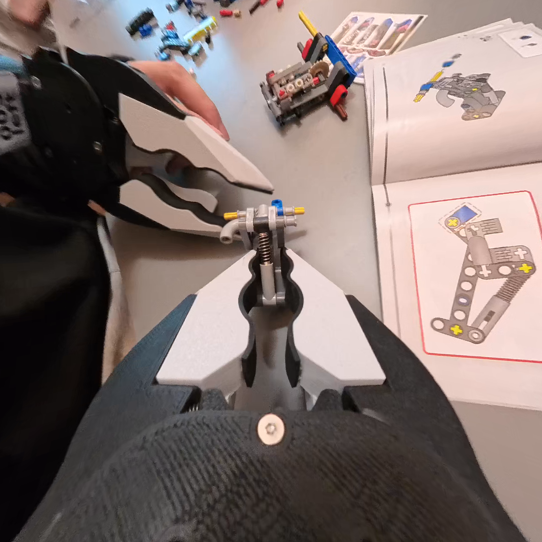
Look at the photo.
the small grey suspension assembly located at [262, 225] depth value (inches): 5.0
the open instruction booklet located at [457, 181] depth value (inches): 5.6
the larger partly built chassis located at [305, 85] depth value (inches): 7.6
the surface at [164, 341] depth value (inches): 2.9
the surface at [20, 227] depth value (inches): 8.6
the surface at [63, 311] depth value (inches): 8.3
